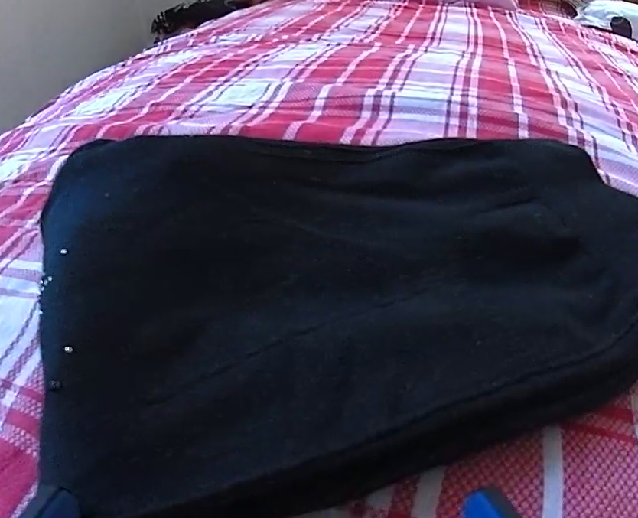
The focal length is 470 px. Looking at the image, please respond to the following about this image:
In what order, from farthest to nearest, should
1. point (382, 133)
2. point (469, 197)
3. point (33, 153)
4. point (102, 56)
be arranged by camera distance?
point (102, 56) → point (33, 153) → point (382, 133) → point (469, 197)

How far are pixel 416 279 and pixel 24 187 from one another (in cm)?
30.4

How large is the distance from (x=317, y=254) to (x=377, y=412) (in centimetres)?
6.9

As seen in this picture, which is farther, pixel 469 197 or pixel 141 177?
pixel 469 197

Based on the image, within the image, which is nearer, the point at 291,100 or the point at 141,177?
the point at 141,177

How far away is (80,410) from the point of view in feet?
0.357

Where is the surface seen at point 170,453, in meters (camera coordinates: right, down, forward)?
(-0.038, 0.049, 0.108)

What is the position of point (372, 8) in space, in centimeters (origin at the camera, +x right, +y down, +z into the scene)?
(13.1, -57.6, 95.5)

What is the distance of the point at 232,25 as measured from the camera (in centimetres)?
82.5

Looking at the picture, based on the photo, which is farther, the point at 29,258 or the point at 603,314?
the point at 29,258

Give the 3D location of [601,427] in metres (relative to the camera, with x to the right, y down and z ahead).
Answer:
(0.105, 0.055, 0.141)

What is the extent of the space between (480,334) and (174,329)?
0.314 feet

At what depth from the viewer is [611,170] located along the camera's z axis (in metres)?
0.306

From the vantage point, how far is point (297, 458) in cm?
10.8

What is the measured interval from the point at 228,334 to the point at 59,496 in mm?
70

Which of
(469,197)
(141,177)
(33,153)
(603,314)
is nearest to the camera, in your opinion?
(603,314)

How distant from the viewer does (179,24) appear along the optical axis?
1.444 m

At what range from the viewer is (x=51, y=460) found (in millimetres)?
101

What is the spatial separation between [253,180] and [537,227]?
121 millimetres

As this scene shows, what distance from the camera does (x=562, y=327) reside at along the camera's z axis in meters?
0.147

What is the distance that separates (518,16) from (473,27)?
32.4 cm

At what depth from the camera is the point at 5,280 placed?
219 millimetres

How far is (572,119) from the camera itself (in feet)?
1.217
